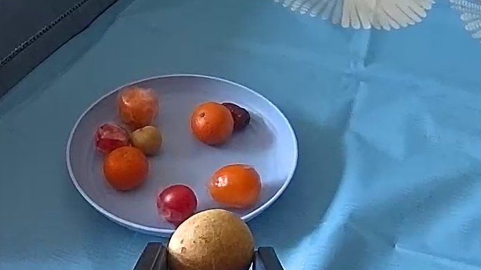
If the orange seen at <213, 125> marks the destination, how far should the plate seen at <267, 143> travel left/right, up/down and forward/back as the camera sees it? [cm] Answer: 4.8 to the left; 1.7 up; 0.4 back
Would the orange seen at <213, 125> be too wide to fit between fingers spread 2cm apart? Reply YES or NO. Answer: YES
